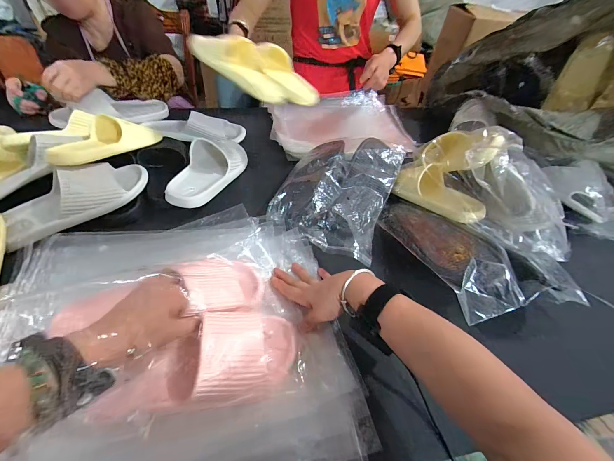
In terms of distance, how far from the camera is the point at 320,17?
2.552 ft

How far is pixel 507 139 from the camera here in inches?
19.28

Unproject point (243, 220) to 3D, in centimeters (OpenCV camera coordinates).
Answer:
(-12.2, -1.9, 51.5)

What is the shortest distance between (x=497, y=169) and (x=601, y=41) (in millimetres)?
595

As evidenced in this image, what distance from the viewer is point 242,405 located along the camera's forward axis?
1.035 ft

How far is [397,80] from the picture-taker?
7.026 feet

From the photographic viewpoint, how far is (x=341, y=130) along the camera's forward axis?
93.0 centimetres

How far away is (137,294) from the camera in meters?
0.310

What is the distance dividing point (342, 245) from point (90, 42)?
109.6 centimetres

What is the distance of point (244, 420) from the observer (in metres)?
0.312

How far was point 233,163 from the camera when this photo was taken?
644mm

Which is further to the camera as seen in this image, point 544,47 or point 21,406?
point 544,47

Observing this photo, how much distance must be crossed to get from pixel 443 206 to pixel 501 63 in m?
0.622

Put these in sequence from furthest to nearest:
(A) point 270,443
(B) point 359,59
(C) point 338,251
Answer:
1. (B) point 359,59
2. (C) point 338,251
3. (A) point 270,443

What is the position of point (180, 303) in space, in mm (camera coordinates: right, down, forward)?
(-153, 89, 327)

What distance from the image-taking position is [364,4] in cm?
75.7

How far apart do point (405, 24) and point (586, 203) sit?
706 millimetres

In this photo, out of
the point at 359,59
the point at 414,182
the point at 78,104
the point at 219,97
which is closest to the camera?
the point at 414,182

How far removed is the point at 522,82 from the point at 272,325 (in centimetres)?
100.8

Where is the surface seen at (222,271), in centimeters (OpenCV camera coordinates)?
(-12.7, 6.1, 40.4)

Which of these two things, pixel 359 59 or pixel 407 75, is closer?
pixel 359 59

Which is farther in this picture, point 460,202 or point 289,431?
point 460,202

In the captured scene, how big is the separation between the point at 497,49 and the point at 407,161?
54.7 centimetres
